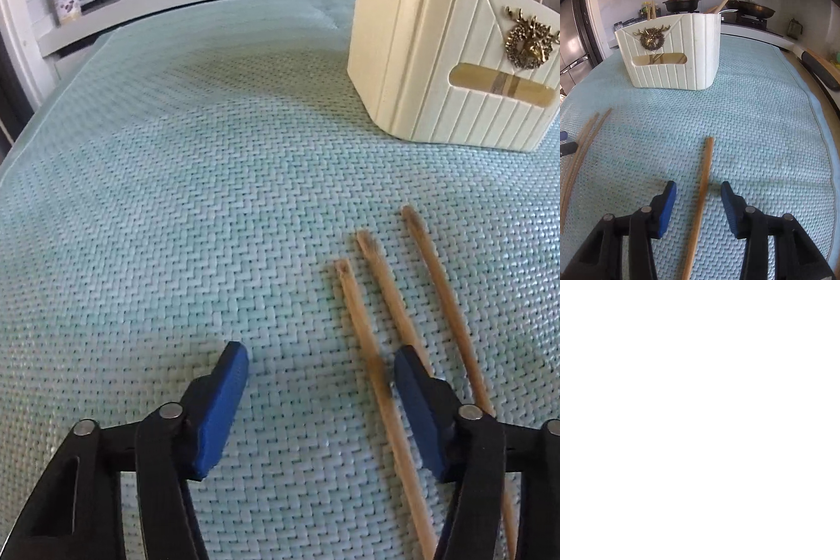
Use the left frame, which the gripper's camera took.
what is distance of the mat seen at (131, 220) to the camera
16.3 centimetres

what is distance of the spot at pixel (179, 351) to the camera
12.9 centimetres

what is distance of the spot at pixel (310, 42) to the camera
26.9 centimetres

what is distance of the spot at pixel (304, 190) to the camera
16.5 centimetres

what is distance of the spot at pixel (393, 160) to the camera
17.5 centimetres

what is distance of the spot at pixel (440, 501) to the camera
9.1 centimetres

